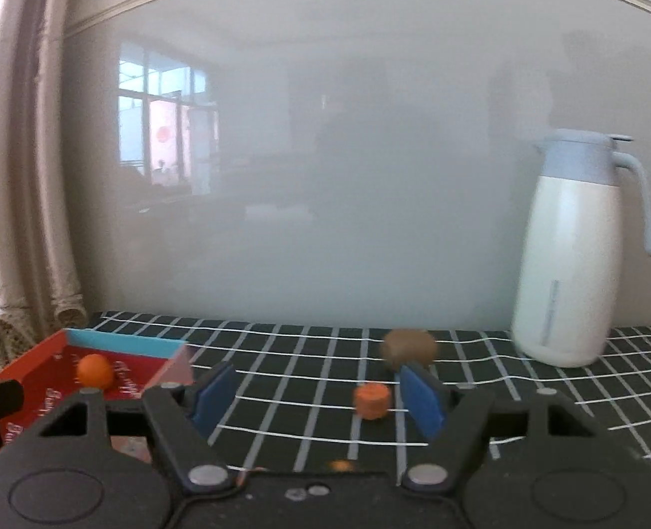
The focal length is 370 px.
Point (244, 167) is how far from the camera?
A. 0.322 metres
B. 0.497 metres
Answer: B
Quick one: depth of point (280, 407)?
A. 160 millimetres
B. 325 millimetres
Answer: B
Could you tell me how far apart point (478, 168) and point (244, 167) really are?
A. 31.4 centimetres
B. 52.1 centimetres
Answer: A
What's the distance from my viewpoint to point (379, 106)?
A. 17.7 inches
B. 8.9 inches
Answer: A
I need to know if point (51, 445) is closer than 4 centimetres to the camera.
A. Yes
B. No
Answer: B
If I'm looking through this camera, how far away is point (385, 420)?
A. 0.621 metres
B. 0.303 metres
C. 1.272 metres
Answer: B
